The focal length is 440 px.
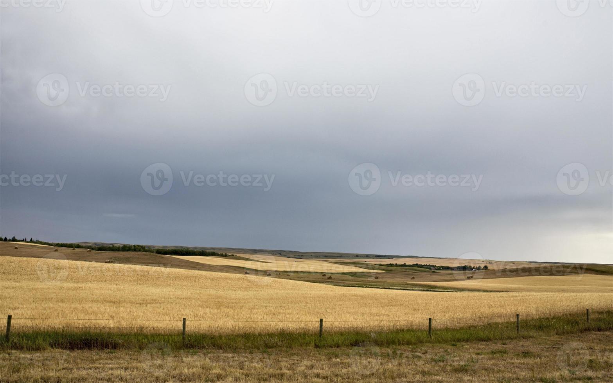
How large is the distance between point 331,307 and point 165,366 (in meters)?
19.6

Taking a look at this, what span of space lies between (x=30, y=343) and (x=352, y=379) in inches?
469

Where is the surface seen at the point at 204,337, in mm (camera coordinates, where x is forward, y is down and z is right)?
(18141, 6091, -4257)

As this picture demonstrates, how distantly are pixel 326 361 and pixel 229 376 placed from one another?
3860 millimetres

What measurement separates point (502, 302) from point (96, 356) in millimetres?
33103

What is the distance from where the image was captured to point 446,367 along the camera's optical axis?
47.9ft

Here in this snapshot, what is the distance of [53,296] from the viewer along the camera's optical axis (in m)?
29.9

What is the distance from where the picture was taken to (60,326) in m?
19.6

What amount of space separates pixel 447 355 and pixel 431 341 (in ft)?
10.8

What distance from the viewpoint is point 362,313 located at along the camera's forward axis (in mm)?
29031

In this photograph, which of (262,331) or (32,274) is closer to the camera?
(262,331)

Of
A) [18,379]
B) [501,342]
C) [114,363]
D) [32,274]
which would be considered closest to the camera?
[18,379]

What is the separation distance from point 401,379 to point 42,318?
57.5ft

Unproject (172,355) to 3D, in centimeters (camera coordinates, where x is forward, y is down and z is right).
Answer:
(1541, 581, -474)

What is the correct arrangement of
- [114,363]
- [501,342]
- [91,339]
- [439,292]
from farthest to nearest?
[439,292], [501,342], [91,339], [114,363]

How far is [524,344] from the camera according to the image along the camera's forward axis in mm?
19875

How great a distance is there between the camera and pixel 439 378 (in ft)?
42.2

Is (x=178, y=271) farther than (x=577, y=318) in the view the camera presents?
Yes

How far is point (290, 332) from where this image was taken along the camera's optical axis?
20.6 metres

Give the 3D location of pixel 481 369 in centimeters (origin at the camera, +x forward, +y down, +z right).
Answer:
(1430, 585, 575)

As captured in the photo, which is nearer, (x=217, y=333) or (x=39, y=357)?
(x=39, y=357)

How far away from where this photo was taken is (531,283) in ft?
248

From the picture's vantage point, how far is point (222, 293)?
128 ft
